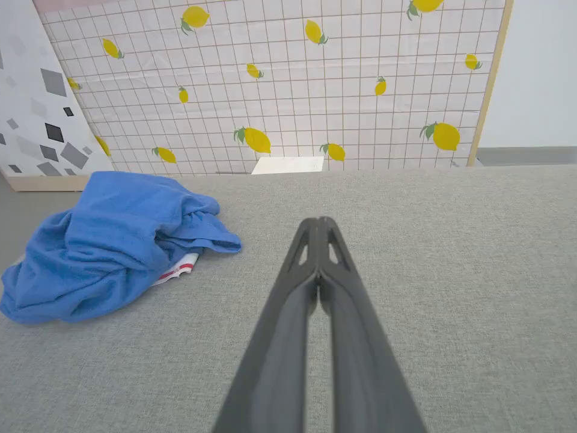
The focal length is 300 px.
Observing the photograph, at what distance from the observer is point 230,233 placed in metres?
0.31

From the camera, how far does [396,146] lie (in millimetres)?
887

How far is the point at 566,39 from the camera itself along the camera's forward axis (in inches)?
30.75

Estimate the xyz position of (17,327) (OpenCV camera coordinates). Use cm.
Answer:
(-25.5, 10.4, 28.2)

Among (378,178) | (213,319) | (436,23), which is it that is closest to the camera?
(213,319)

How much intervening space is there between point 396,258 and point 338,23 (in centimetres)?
68.7

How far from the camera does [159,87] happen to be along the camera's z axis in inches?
35.13

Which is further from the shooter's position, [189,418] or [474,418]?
[189,418]

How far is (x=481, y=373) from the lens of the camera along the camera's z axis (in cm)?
19.1

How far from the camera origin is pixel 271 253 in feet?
1.00

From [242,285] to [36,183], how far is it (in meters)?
1.39

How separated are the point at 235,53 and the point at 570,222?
817 mm

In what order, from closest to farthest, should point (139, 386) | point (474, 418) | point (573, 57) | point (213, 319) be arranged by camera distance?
point (474, 418), point (139, 386), point (213, 319), point (573, 57)

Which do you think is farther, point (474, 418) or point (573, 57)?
point (573, 57)

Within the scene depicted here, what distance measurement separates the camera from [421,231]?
30.0cm

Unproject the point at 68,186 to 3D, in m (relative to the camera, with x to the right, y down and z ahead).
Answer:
(-0.890, -0.122, 1.217)

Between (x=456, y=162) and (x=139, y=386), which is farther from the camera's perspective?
(x=456, y=162)

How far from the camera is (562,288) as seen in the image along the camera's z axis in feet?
0.74

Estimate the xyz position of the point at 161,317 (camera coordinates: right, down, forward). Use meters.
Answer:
(-0.110, 0.087, 0.263)

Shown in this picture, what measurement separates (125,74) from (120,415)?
37.62 inches

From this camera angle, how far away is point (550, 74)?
84.4cm

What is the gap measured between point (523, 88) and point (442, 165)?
0.38 m

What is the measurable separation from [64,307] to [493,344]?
327 mm
